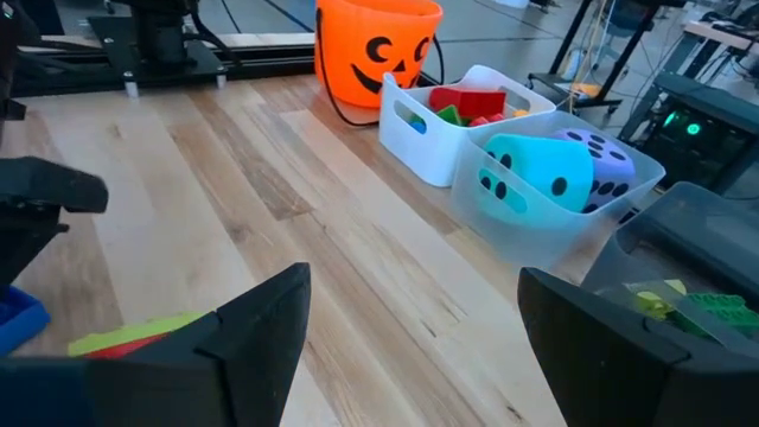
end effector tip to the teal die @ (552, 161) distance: 28 centimetres
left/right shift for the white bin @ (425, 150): 4 centimetres right
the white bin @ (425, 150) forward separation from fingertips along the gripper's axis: 32 centimetres
